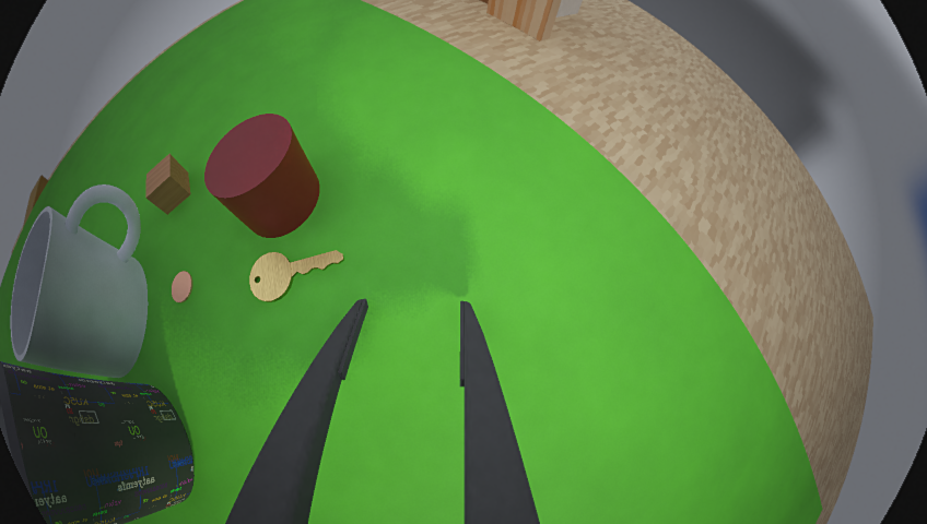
Tell me the sideways offset of the coin relative to the end effector. In inches, please. -> left: 5.6
Horizontal alignment with the key requires moving which way, left or right? -> left
Tell me the sideways distance I'd have to cover to line up with the cylinder seen at x=263, y=176. In inches, please. -> left: 2.4
How should I move, left or right, to get my gripper in line with the block? -> left
The spot at x=516, y=103 closer than 10 inches to the fingertips? -> yes
Robot, is the spot at x=316, y=61 under 20 inches from your finger tips? -> yes
The spot at x=363, y=270: left or right of the hand? -> left
Along the approach axis only, how far from the fingertips to the key? In inches, please. Digits only. -> 0.3
